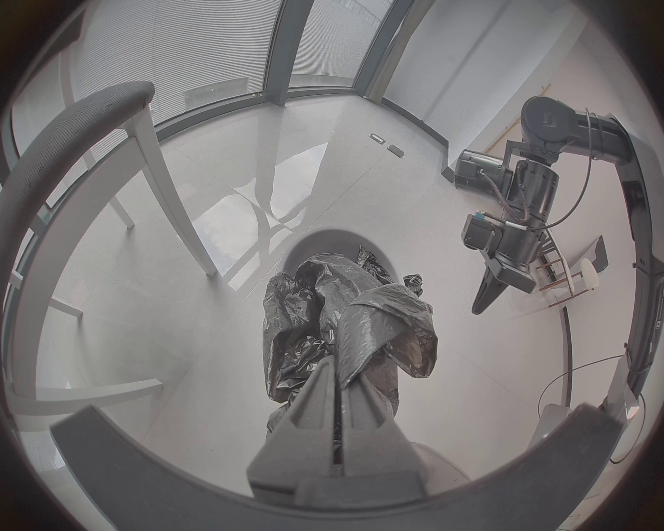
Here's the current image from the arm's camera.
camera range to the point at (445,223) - 36 inches
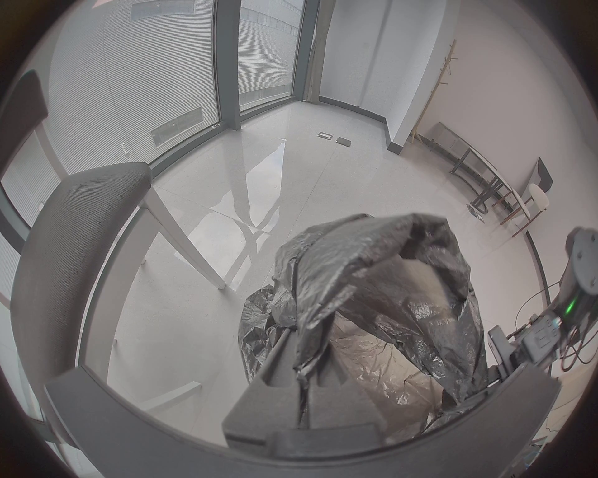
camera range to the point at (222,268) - 21 inches
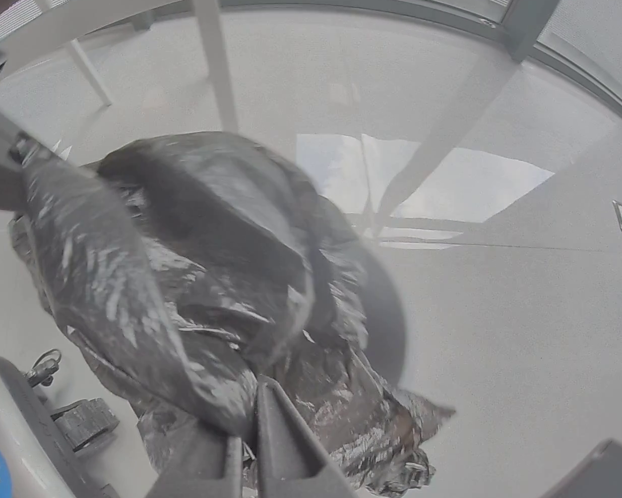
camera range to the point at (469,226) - 21 inches
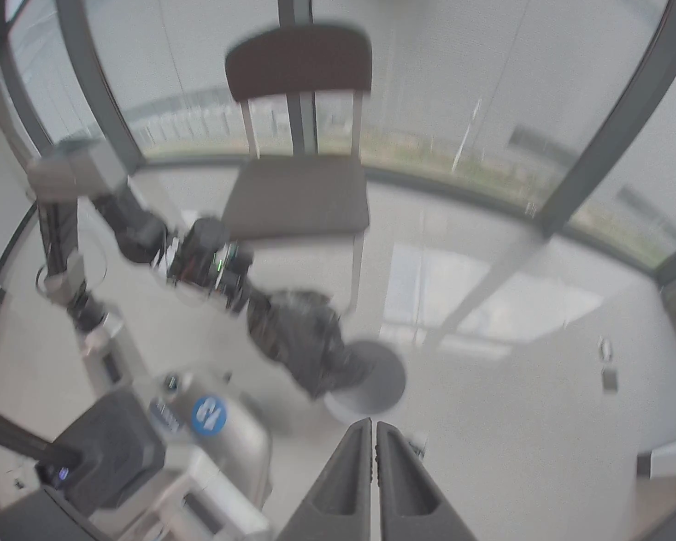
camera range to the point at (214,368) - 31 inches
